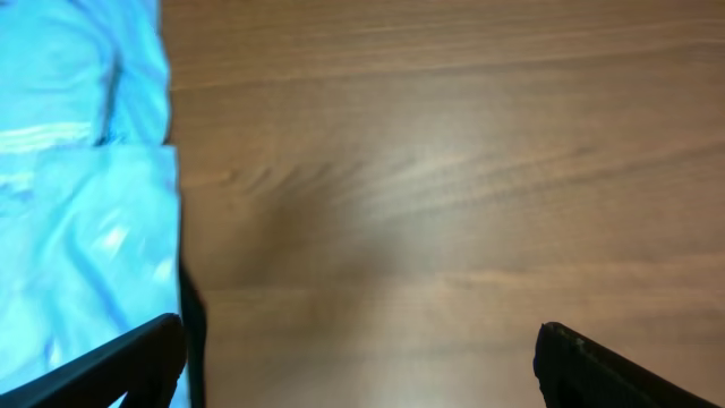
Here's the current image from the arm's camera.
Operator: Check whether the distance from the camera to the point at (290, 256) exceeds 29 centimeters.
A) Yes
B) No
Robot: A
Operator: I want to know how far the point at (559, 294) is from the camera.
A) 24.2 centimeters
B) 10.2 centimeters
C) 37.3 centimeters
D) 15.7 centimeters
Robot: C
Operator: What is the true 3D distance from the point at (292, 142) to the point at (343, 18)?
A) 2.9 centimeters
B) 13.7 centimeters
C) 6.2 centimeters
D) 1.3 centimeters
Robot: B
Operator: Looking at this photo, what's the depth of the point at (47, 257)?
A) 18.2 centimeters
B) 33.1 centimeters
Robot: B
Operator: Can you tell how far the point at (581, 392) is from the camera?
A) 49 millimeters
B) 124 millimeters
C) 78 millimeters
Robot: C
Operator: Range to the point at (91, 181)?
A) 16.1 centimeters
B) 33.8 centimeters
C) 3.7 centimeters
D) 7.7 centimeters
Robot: B
